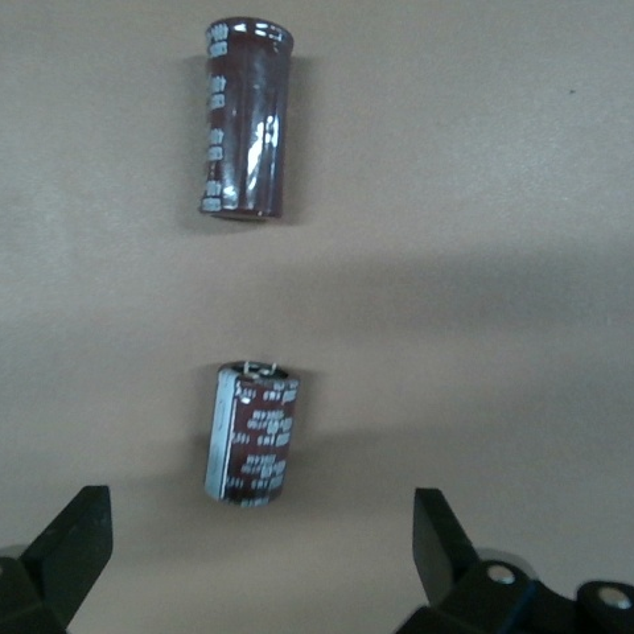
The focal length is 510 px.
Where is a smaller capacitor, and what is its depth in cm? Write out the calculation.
Location: (254, 433)
Endpoints: (241, 506), (260, 363)
Span in the image = √((260 - 241)² + (506 - 363)²) = 144 px
True span ≈ 5.2 cm
Distance from the camera = focal length × true span / span in the image = 510 × 5.2 / 144 = 18.4 cm
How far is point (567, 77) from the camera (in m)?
0.191
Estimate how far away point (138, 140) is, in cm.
19.1
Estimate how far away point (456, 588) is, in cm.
10.1
